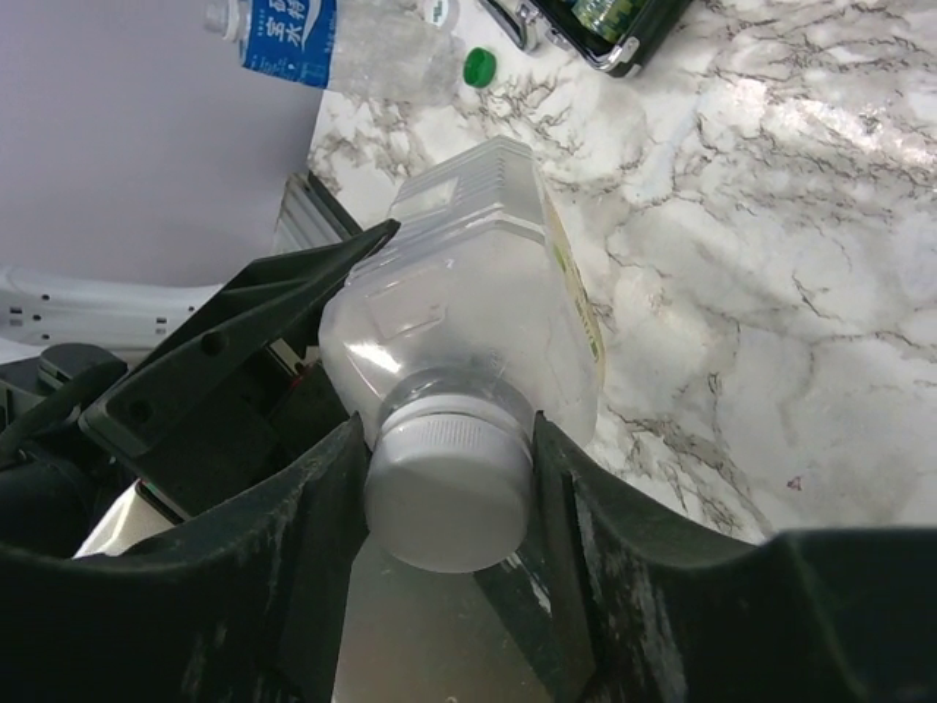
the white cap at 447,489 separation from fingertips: 1.0 inches
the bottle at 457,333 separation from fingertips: 1.0 inches
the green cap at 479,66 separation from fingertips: 16.5 inches
